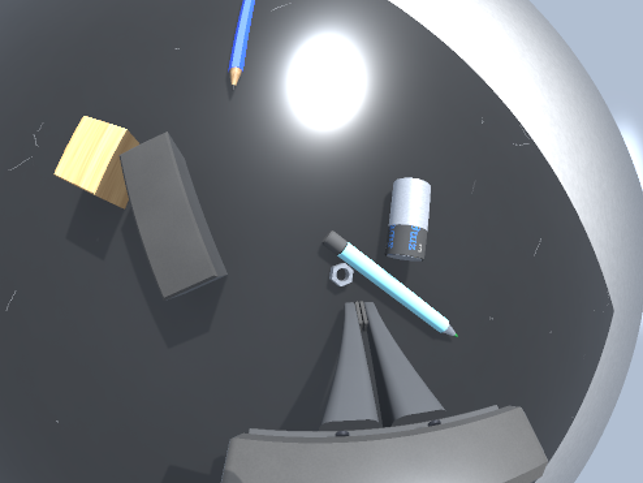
**Estimate depth: the pencil near (241, 38). Report lengths in centimetres. Return JSON.**
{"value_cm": 16.1}

**Estimate depth: the block near (169, 218). Report lengths in centimetres. Return JSON.**
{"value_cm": 11.3}

**Estimate depth: the battery near (409, 220). Report lengths in centimetres. Return JSON.**
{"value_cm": 15.9}

**Estimate depth: the pen near (387, 281). Report lengths in centimetres. Return JSON.**
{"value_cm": 16.6}

**Estimate depth: pixel (195, 52). Report lengths in centimetres. Return JSON.**
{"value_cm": 16.2}

